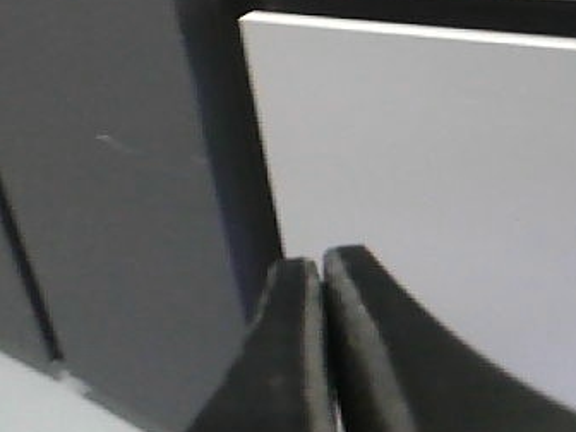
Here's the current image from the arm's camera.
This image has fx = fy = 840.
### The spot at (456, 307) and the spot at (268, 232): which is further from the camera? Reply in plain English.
The more distant is the spot at (268, 232).

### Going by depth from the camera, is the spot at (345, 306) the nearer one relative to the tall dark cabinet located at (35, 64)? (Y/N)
Y

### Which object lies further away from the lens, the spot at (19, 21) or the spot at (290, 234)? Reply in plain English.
The spot at (19, 21), by depth.

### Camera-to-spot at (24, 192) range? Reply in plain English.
Close to 48.1 inches.

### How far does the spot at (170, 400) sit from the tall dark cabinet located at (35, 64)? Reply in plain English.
About 20.9 inches, straight-line.

